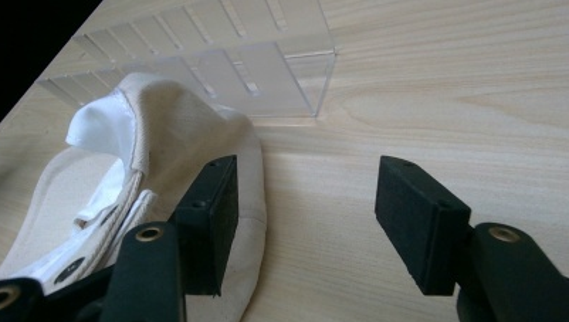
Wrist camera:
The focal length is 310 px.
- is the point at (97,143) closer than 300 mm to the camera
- Yep
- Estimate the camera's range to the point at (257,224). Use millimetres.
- Depth: 172 mm.
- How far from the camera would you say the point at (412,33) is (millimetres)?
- About 221 mm.
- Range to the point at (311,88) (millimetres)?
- 233 mm or so.
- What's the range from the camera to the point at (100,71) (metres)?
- I'd estimate 0.251 m.
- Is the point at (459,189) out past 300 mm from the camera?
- Nope
